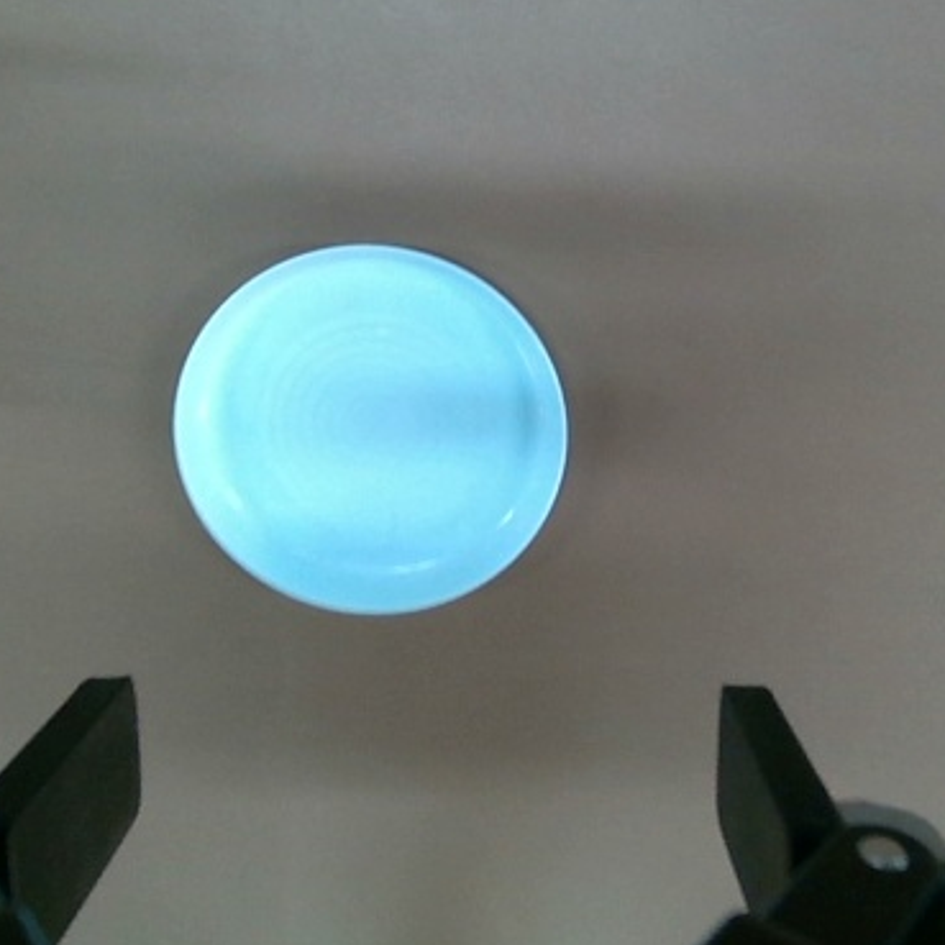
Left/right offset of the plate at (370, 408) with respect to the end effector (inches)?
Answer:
Just about 2.0 in to the left.
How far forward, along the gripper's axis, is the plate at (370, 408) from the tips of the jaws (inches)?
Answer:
12.6 in from the fingertips.
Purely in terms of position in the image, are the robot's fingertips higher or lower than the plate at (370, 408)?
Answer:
The robot's fingertips are lower in the image.
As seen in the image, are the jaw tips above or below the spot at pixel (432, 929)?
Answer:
In the image, the jaw tips are above the spot at pixel (432, 929).
